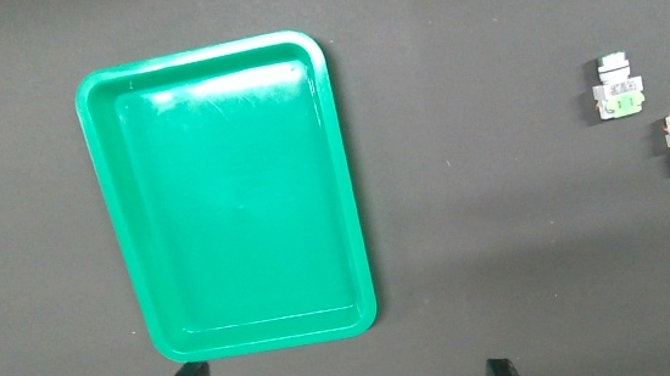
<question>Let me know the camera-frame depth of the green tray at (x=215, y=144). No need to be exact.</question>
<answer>0.51 m</answer>
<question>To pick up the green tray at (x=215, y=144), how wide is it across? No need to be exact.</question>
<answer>0.26 m</answer>
